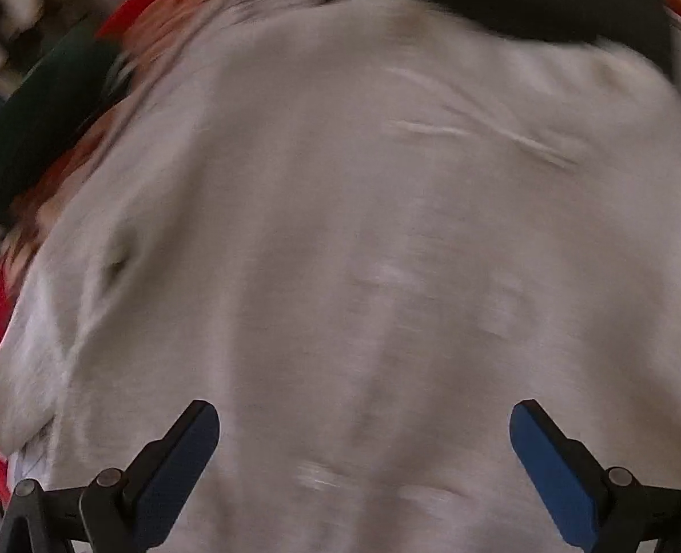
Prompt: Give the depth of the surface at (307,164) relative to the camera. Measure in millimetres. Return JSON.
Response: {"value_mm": 213}

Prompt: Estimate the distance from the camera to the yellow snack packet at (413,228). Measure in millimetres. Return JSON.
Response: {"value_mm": null}

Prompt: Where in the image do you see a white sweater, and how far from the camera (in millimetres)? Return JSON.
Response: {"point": [390, 266], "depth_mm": 184}

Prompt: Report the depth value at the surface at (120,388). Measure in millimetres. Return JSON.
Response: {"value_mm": 198}

